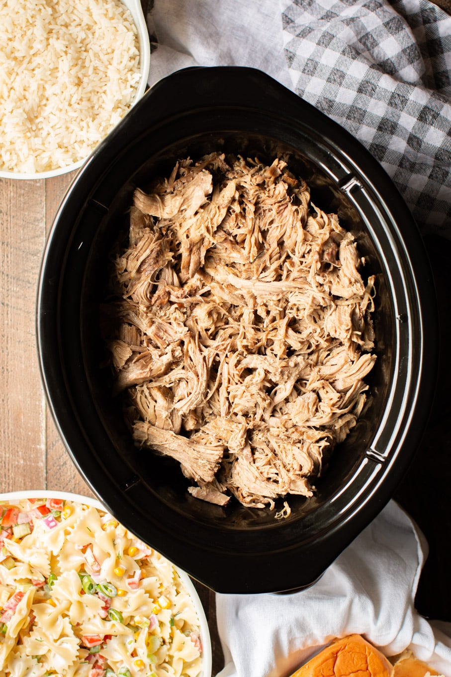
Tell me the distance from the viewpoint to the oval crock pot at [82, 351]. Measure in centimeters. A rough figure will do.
51 centimeters
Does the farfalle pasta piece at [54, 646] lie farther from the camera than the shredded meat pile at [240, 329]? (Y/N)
Y
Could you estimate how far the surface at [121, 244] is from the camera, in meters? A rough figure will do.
0.54 meters
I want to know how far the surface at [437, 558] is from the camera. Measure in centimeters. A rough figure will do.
66 centimeters
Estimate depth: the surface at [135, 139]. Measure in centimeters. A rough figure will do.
50 centimeters
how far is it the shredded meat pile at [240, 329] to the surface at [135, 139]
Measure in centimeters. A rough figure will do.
14 centimeters
